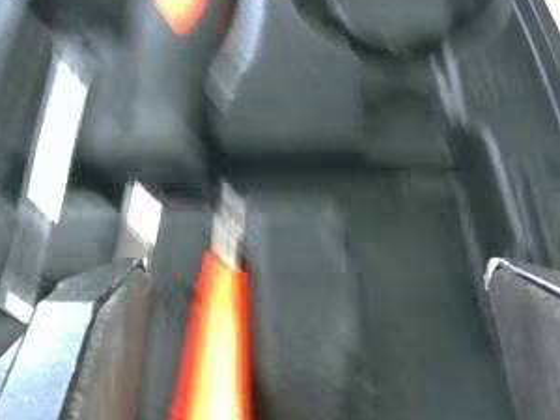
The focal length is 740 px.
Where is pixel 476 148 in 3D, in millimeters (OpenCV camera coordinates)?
(44, -14, 167)

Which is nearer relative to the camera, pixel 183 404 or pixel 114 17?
pixel 183 404

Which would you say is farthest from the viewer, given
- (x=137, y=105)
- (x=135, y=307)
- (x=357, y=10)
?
(x=357, y=10)

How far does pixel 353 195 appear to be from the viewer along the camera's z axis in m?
0.175

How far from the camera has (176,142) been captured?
0.164 metres

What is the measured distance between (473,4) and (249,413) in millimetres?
130

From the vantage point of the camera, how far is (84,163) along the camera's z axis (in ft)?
0.557

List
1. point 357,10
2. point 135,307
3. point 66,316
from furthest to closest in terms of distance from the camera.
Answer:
1. point 357,10
2. point 135,307
3. point 66,316

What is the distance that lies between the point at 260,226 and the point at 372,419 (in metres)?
0.044

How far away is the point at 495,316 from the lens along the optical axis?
157mm

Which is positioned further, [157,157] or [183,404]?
[157,157]

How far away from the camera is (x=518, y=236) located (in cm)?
14.5

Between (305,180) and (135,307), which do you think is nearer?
(135,307)

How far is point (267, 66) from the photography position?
0.598 feet

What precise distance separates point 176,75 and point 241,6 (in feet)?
0.119

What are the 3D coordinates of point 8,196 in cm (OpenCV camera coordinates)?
(-6.0, -0.3, 16.3)

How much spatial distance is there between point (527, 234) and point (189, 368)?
69mm

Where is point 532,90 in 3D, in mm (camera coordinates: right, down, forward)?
(58, -27, 172)

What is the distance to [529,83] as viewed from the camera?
17.5 cm

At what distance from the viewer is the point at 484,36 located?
18.9cm

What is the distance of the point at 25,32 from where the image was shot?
194 millimetres

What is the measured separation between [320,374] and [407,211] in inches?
2.13

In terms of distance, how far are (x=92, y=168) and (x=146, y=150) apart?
1.5 cm
